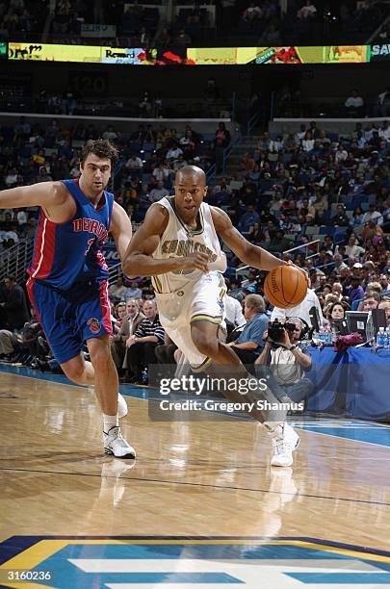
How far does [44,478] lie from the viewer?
4.81 metres

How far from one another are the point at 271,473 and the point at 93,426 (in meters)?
2.38

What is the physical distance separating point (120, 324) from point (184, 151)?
1260cm

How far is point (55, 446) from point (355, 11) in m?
22.7

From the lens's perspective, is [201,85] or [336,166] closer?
[336,166]

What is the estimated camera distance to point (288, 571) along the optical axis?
3.05 meters

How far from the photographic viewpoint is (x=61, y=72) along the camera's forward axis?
28.9m

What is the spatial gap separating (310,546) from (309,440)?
3.46 m

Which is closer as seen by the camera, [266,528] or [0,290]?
[266,528]

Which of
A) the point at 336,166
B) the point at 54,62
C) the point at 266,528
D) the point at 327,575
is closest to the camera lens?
the point at 327,575

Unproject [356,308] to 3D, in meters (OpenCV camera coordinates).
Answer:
(2.33, 0.20, 12.24)

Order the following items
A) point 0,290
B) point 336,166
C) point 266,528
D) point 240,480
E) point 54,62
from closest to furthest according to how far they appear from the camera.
point 266,528 < point 240,480 < point 0,290 < point 336,166 < point 54,62

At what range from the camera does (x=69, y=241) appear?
5.57 meters

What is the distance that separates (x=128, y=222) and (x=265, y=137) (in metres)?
19.0

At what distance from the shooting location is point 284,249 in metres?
17.6

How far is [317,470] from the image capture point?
5355 mm

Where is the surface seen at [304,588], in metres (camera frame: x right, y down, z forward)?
(0.37, 0.99, 2.86)

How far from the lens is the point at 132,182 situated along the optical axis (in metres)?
22.6

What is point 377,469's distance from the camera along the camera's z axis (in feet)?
18.1

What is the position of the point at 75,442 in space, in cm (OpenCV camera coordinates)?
(-88, 109, 625)

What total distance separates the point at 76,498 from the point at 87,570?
1267 millimetres

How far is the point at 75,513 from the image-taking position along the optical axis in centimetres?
390

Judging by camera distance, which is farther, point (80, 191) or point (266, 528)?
point (80, 191)
